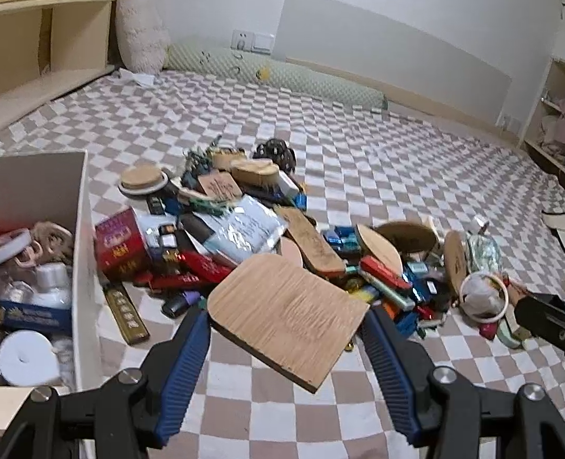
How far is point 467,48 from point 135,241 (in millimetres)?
1523

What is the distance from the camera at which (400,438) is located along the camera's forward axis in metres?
0.236

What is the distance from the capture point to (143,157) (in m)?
0.552

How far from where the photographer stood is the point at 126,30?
0.805 metres

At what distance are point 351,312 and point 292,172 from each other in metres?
0.532

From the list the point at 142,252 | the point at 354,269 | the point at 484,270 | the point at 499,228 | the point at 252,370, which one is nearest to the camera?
the point at 252,370

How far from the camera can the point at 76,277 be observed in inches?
6.78

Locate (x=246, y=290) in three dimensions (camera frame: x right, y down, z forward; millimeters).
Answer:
(-14, 24, 122)

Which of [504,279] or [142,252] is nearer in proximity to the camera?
[142,252]

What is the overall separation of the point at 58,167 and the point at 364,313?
0.337m

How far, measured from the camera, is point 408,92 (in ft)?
4.162

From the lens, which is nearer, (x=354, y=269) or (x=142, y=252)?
(x=142, y=252)

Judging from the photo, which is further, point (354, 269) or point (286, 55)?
point (286, 55)

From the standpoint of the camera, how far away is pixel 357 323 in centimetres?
11.3

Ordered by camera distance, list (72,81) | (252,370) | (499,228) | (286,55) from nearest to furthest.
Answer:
(252,370)
(499,228)
(72,81)
(286,55)

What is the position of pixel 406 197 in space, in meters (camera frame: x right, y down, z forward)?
(0.264, -0.067, 0.646)

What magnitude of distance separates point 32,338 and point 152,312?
13.6 centimetres

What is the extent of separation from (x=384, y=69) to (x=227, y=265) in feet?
4.058

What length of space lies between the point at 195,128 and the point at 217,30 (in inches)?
28.21

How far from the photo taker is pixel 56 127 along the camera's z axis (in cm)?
54.5

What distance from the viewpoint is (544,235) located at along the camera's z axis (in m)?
0.674

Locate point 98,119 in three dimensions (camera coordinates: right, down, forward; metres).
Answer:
(-0.422, -0.253, 0.621)

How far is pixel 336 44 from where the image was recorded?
1154 mm
